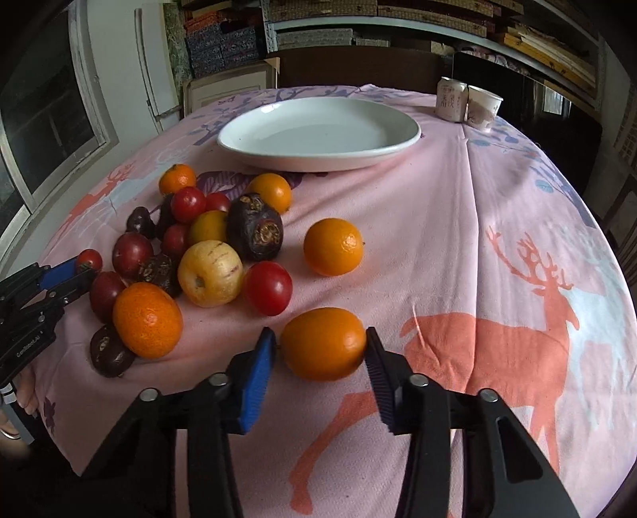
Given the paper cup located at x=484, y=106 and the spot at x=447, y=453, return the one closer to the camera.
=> spot at x=447, y=453
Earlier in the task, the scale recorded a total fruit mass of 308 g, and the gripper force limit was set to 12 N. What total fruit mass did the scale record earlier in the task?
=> 308 g
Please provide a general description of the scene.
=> A table covered with a patterned cloth holds an assortment of round fruits gathered towards the left, with an empty plate behind them. Two small cup-like containers stand near the far edge of the table, and shelves are visible in the background. Black gripper jaws extend into the foreground.
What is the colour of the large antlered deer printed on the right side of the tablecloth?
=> The deer is reddish-orange.
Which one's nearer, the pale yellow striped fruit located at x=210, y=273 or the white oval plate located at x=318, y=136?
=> pale yellow striped fruit
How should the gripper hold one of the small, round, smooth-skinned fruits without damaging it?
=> Gently, with light, even pressure.
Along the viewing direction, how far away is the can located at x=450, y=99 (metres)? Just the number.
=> 0.334
